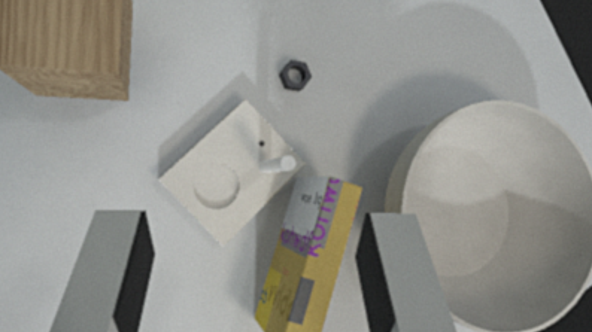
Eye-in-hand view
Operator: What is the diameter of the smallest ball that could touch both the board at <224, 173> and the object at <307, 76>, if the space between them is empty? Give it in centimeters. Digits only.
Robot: 3.0
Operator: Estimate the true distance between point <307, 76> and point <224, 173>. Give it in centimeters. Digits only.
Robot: 9.0
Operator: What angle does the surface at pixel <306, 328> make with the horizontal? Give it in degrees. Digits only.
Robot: 0
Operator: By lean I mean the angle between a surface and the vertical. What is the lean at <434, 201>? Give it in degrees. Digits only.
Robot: 90
